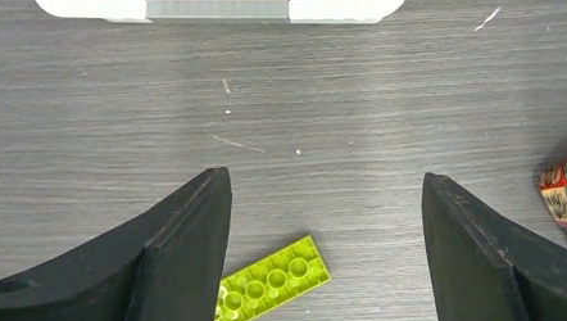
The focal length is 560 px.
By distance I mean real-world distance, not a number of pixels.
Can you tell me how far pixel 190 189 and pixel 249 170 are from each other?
25.9cm

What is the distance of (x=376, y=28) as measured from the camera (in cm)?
37.5

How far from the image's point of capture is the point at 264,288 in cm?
37.7

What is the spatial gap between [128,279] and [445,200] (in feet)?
0.215

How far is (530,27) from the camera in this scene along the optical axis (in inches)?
14.30

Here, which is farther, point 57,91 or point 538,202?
point 57,91

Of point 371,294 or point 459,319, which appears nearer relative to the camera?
point 459,319

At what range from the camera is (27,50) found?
402 millimetres

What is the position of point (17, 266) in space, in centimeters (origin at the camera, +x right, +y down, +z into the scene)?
(-18.2, 7.2, 40.6)

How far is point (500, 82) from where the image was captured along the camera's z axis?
36.7cm

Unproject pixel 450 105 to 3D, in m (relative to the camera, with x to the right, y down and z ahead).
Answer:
(0.116, -0.037, 0.371)

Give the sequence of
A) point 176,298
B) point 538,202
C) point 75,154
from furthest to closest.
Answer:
point 75,154 → point 538,202 → point 176,298

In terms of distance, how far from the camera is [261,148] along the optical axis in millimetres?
386

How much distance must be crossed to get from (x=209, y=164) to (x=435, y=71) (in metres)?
0.169

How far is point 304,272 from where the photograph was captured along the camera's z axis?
1.226 ft

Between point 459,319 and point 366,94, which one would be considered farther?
point 366,94

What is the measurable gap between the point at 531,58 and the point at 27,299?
370mm

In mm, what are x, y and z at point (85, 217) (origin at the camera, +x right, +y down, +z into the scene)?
(-135, 38, 400)

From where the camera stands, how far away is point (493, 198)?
1.211 feet

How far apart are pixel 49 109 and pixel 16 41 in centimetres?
5.5

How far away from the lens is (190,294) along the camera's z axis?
0.367ft

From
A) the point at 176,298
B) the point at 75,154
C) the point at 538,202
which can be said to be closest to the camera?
the point at 176,298

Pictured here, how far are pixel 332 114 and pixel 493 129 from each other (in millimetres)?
110
